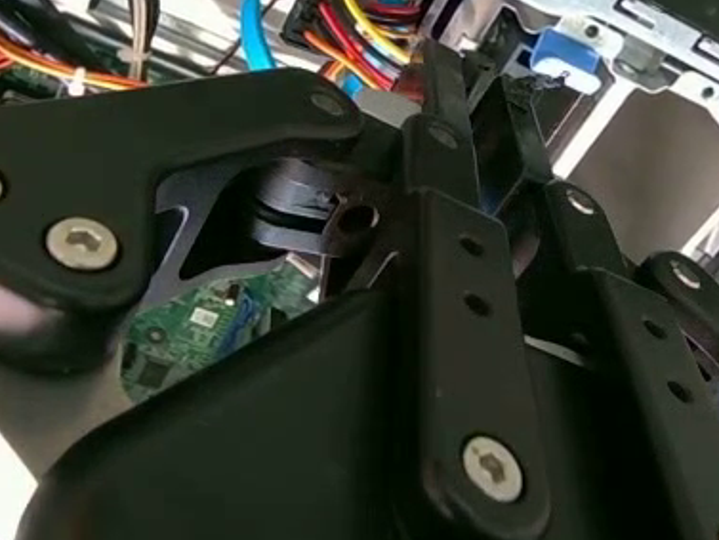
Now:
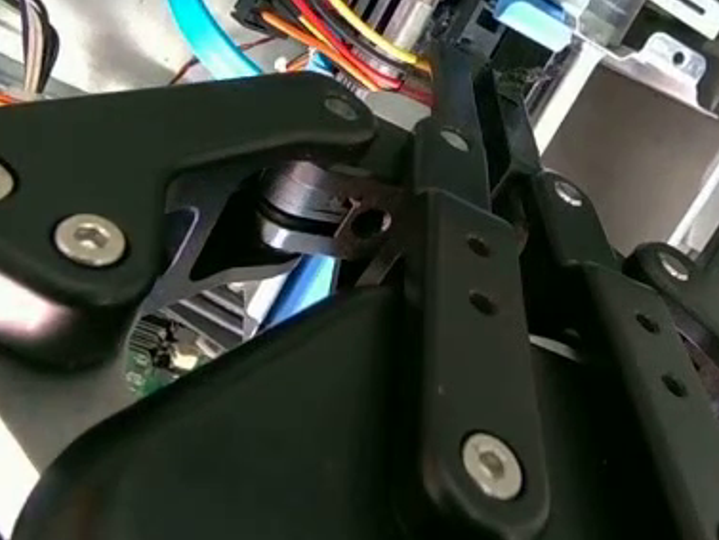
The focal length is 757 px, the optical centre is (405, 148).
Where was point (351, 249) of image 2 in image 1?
moved
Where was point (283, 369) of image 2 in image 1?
on the gripper
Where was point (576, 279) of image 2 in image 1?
on the gripper
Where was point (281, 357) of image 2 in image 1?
on the gripper
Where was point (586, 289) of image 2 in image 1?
on the gripper
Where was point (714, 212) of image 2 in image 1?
out of view
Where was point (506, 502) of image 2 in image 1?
on the gripper
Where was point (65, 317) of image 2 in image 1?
on the gripper
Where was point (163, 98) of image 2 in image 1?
on the gripper
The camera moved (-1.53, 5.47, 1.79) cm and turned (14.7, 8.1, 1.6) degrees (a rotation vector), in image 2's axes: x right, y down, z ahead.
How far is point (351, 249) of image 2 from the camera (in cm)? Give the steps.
Match in image 1: it moved, so can't triangulate
Depth ≈ 11.5 cm
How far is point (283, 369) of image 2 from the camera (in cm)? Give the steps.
Match in image 1: it moves with the camera, so can't triangulate
Depth ≈ 7.2 cm
